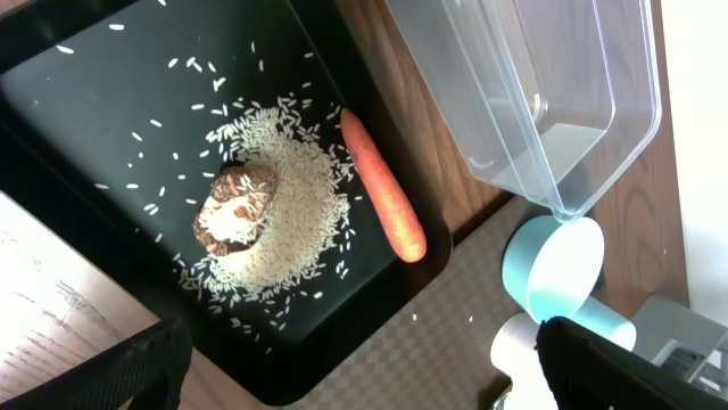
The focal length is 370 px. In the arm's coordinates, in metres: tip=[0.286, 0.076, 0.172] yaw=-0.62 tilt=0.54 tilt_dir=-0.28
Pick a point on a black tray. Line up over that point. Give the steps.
Black tray: at (82, 97)
Spot straight below the gripper: (240, 195)
Error right in the image ≈ -0.073 m
Error up in the image ≈ 0.057 m
Image right, in the arm's axes = (cos(yaw), sin(yaw)) = (cos(-0.62), sin(-0.62)) = (0.814, -0.581)
Image up, in the arm's axes = (-sin(yaw), cos(yaw)) = (0.581, 0.814)
Move = error right × image right + error up × image up = -0.073 × (0.814, -0.581) + 0.057 × (0.581, 0.814) = (-0.026, 0.089) m
Goal = tip + move = (0.286, 0.076) + (-0.026, 0.089) = (0.260, 0.165) m
Distance to move = √((-0.026)² + 0.089²) = 0.093 m
Lined up already (within 0.02 m)? 0.093 ≥ 0.02, so no
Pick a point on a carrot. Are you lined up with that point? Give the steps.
Carrot: at (395, 212)
Spot straight below the gripper: (240, 195)
Error right in the image ≈ 0.115 m
Error up in the image ≈ -0.026 m
Image right, in the arm's axes = (cos(yaw), sin(yaw)) = (cos(-0.62), sin(-0.62)) = (0.814, -0.581)
Image up, in the arm's axes = (-sin(yaw), cos(yaw)) = (0.581, 0.814)
Move = error right × image right + error up × image up = 0.115 × (0.814, -0.581) + (-0.026) × (0.581, 0.814) = (0.079, -0.088) m
Goal = tip + move = (0.286, 0.076) + (0.079, -0.088) = (0.365, -0.012) m
Distance to move = √(0.079² + (-0.088)²) = 0.118 m
Lined up (within 0.02 m)? 0.118 ≥ 0.02, so no
